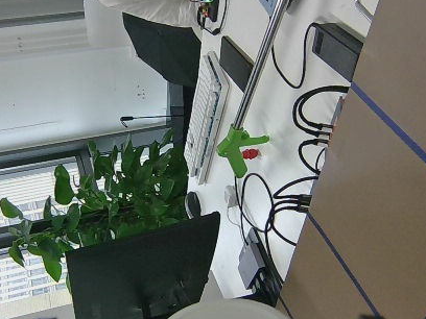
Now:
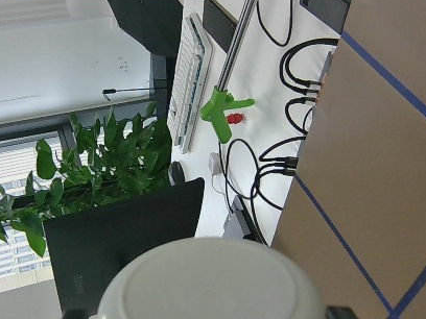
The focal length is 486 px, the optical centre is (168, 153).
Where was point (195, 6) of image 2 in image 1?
[213, 45]
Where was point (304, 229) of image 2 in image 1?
[317, 266]
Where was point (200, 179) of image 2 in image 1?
[216, 213]
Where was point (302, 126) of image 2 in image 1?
[314, 166]
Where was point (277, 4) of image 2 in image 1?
[291, 49]
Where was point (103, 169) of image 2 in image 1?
[120, 195]
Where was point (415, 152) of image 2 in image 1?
[420, 199]
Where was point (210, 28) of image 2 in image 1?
[227, 67]
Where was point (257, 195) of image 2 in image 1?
[271, 230]
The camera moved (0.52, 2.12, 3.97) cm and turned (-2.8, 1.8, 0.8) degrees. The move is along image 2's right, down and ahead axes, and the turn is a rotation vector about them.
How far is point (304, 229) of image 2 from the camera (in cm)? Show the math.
Match in image 1: (317, 266)
Lens distortion: small
Without the rotation = (317, 266) rotated by (2.8, -1.8, -0.8) degrees = (300, 238)
Shift in y = 238 - 229 = 9 px, too small to triangulate
Estimated depth ~ 73.7 cm
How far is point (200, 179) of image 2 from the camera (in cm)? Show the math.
Match in image 1: (216, 213)
Lens distortion: small
Without the rotation = (216, 213) rotated by (2.8, -1.8, -0.8) degrees = (201, 188)
Shift in y = 188 - 179 = 9 px, too small to triangulate
Estimated depth ~ 94.9 cm
